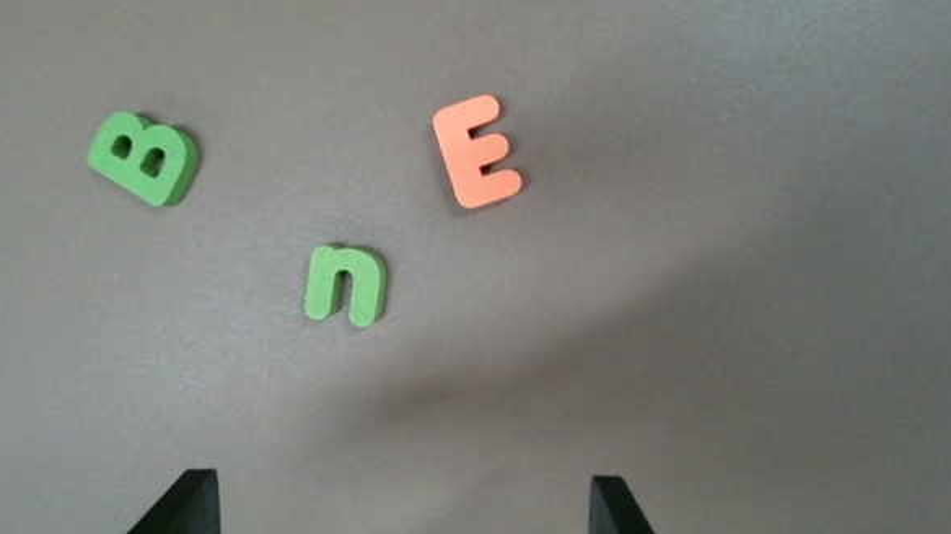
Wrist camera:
Prompt: Could you check whether the gripper is right or left of the orange letter at <466, 153> in this image? Format: JSON
Response: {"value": "left"}

Prompt: From the chunky green foam letter at <333, 261>, is the gripper toward the right or left edge of the image? Format: JSON
Response: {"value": "right"}

Prompt: If we drive the gripper forward 2 cm, do the fingertips go past the point where they'd be even with the orange letter at <466, 153>? Format: JSON
Response: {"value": false}

Prompt: The orange letter at <466, 153> remains still. In the picture, must the chunky green foam letter at <333, 261> travel down or up to get to it? Format: JSON
Response: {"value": "up"}

